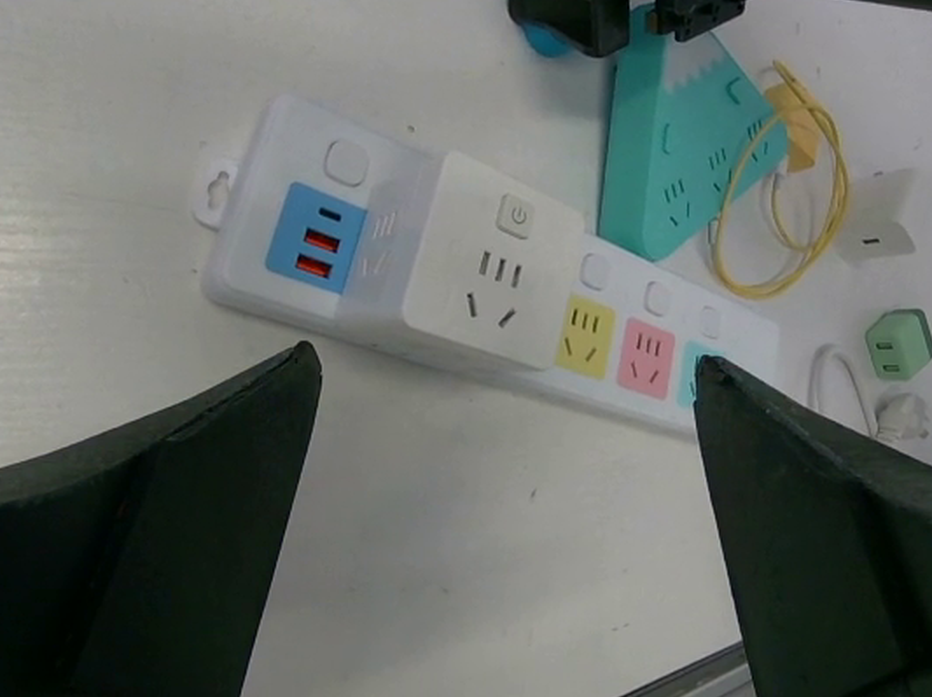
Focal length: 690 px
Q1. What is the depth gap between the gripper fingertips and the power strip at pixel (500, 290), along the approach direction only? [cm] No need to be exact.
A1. 6 cm

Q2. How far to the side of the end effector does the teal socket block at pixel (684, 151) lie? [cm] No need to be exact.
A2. 8 cm right

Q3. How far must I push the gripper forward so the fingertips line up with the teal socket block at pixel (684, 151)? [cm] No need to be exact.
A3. 20 cm

